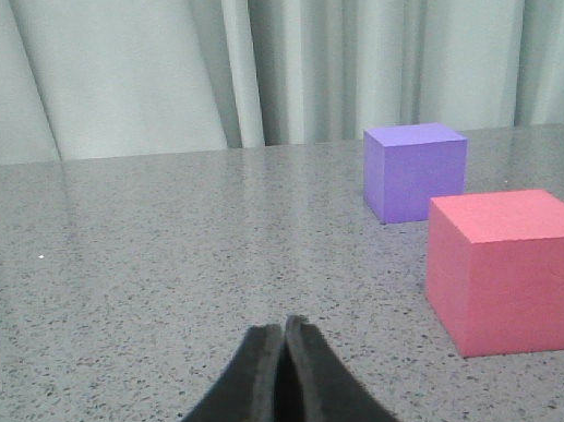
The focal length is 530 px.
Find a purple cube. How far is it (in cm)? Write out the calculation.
Position in the image: (415, 163)
Endpoints: (364, 173), (464, 173)
Span in pixels = 464 - 364 = 100 px
Real span ≈ 7.6 cm
Distance from the camera = focal length * real span / span in pixels = 530 * 7.6 / 100 = 40.3 cm
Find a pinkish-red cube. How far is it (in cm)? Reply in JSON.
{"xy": [516, 261], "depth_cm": 23.1}
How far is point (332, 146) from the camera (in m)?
0.626
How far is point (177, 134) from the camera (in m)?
0.630
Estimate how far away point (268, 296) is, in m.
0.313
